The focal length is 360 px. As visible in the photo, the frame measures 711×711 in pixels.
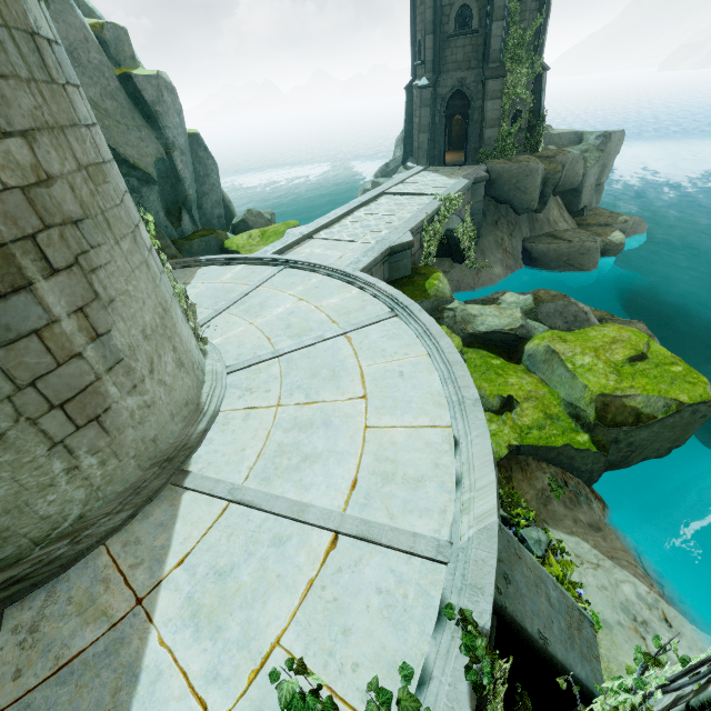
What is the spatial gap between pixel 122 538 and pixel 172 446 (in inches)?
48.8

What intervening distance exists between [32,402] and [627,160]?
80705 millimetres

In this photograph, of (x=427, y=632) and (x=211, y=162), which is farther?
(x=211, y=162)

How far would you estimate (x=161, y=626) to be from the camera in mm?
3467

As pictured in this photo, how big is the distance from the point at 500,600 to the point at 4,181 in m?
5.78

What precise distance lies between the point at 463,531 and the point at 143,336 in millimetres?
4543

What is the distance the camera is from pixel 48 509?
394cm

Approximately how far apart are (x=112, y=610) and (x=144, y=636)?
509 mm

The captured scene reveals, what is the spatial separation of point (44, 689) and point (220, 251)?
13.1 meters

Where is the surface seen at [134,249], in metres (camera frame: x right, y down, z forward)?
(-2.89, -1.39, 4.65)

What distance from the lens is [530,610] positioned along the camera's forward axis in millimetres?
3551

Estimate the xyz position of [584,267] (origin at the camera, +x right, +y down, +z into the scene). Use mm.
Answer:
(12180, -4689, 18875)

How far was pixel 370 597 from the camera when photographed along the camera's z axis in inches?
137

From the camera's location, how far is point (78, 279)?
375 cm

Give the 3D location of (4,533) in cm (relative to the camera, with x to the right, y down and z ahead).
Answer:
(-368, 187, 373)

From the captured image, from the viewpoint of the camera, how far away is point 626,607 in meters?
6.62

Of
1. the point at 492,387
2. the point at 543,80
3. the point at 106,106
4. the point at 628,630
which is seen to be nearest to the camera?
the point at 628,630

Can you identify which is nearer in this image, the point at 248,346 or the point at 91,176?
the point at 91,176

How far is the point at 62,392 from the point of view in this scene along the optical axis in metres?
3.74

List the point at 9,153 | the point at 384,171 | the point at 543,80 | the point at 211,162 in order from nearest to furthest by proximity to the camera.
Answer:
the point at 9,153, the point at 211,162, the point at 543,80, the point at 384,171

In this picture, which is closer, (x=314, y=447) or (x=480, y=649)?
(x=480, y=649)

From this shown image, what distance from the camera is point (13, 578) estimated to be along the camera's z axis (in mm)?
3863

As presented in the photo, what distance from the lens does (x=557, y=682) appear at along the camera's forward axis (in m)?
3.89
